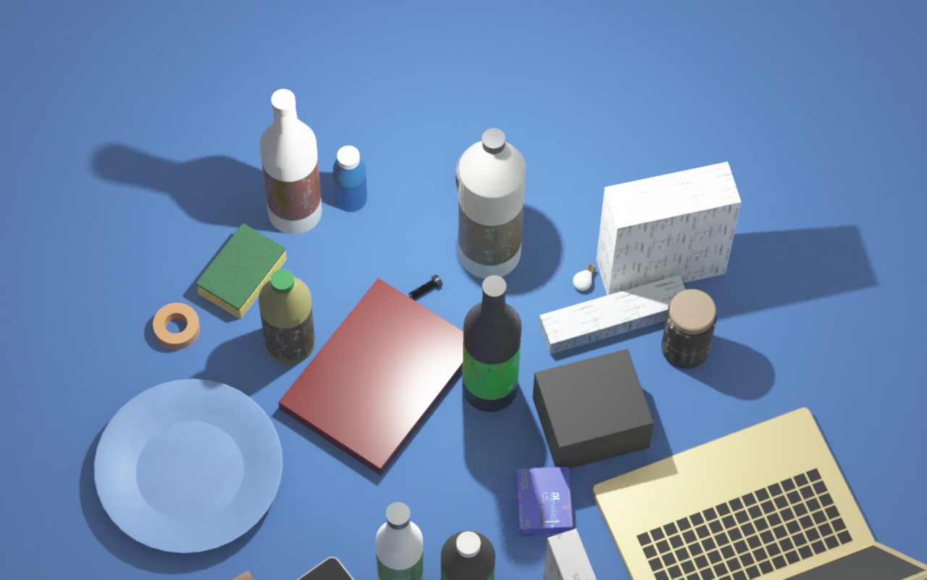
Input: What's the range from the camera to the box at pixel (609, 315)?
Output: About 3.43 m.
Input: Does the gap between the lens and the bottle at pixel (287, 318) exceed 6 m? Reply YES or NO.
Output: NO.
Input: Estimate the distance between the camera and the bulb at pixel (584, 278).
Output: About 3.46 m.
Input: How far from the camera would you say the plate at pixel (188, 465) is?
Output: About 3.36 m.
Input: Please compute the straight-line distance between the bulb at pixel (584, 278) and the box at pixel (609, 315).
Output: About 0.07 m.
